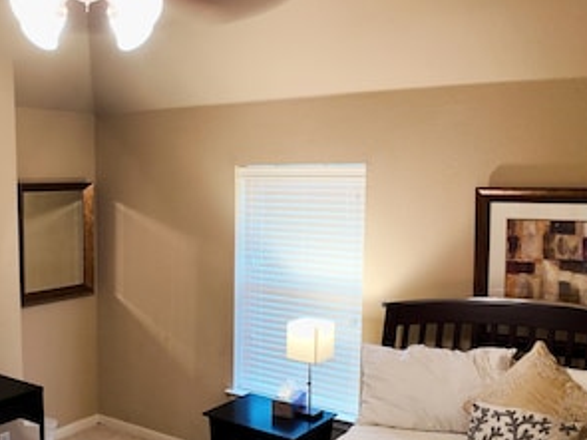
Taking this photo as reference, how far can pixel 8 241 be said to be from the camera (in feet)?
13.1

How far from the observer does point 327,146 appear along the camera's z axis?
401 centimetres

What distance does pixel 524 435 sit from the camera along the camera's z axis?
2854 millimetres

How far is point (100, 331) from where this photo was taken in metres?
4.96

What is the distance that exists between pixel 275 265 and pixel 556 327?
1641mm

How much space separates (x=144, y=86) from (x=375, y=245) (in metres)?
1.85

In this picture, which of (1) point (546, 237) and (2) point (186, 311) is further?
(2) point (186, 311)

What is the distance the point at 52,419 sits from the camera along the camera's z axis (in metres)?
4.48

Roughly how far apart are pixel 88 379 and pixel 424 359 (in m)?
2.75

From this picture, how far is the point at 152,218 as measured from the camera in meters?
4.67

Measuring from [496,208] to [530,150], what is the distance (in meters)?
0.31

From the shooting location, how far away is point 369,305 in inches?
156

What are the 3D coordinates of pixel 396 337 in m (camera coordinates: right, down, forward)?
(0.54, 0.64, 3.77)

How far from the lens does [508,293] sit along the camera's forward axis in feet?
11.7

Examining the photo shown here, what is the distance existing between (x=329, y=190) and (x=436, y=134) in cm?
70

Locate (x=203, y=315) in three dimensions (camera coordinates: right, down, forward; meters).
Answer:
(-0.62, 0.65, 4.52)

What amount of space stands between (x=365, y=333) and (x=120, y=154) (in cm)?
216

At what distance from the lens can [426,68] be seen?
11.7ft

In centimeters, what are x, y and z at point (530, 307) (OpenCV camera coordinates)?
(109, 42, 342)

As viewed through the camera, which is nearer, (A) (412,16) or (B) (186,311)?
(A) (412,16)
